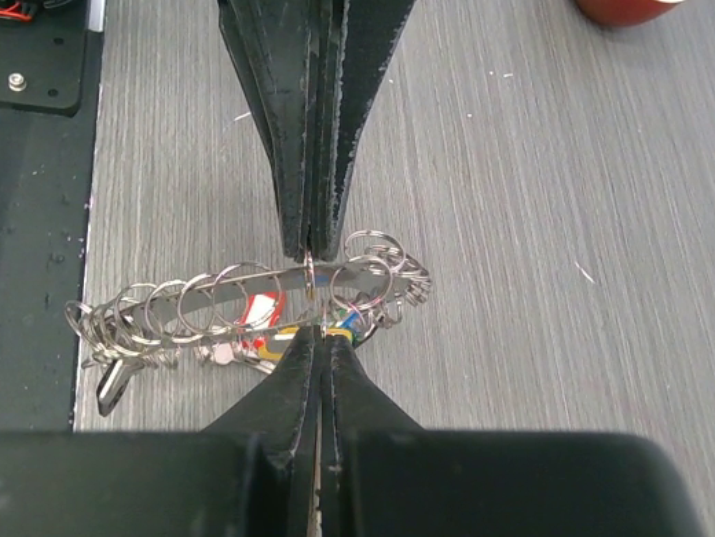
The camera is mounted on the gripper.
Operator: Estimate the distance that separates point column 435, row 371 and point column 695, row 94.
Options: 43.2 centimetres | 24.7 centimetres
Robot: 43.2 centimetres
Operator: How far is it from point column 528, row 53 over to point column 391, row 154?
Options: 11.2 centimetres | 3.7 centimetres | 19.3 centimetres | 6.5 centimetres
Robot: 19.3 centimetres
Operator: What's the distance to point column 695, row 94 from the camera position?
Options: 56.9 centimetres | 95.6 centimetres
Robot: 56.9 centimetres
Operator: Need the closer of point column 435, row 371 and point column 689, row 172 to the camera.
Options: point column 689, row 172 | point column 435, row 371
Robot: point column 435, row 371
